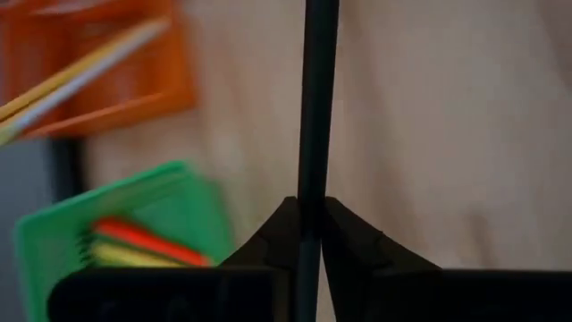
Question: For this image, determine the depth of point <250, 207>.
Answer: 23.2 centimetres

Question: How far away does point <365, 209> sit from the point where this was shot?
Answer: 21.2 centimetres

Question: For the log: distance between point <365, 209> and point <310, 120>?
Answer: 13.8 centimetres

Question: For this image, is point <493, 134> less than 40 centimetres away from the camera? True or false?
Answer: true

